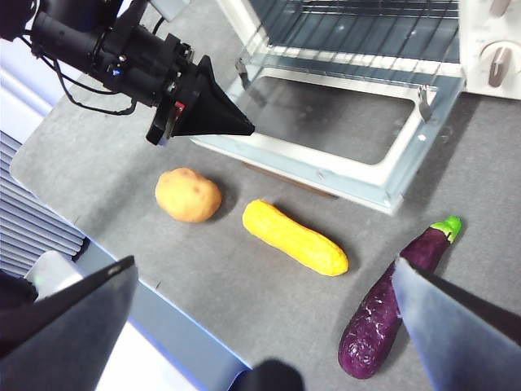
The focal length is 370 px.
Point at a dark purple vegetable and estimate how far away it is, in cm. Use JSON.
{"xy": [369, 333], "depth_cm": 29.3}
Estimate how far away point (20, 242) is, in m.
1.538
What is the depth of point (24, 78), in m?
1.305
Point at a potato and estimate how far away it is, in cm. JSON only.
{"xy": [189, 195], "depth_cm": 43.3}
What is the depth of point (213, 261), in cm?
43.6
